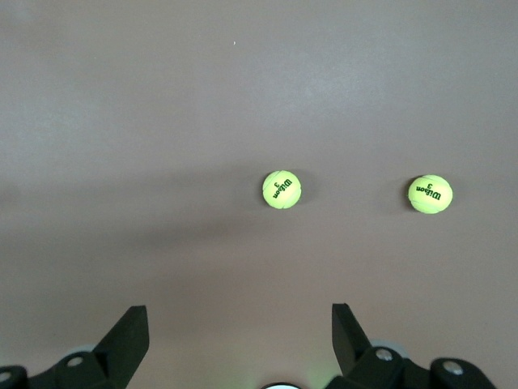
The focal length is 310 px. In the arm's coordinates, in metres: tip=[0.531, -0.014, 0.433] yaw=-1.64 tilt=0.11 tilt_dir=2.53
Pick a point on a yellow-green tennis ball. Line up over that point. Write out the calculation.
Yellow-green tennis ball: pixel (281, 185)
Spot straight below the gripper: (265, 181)
Offset right in the image ≈ 0.027 m
Offset up in the image ≈ -0.003 m
Image right, in the arm's axes = (cos(yaw), sin(yaw)) = (cos(-1.64), sin(-1.64)) = (-0.069, -0.998)
Image up, in the arm's axes = (-sin(yaw), cos(yaw)) = (0.998, -0.069)
Move = offset right × image right + offset up × image up = 0.027 × (-0.069, -0.998) + (-0.003) × (0.998, -0.069) = (-0.005, -0.027) m
Goal = tip + move = (0.531, -0.014) + (-0.005, -0.027) = (0.526, -0.041) m
Length of the move = √((-0.005)² + (-0.027)²) = 0.027 m
Already lined up (within 0.02 m)? 0.027 ≥ 0.02, so no
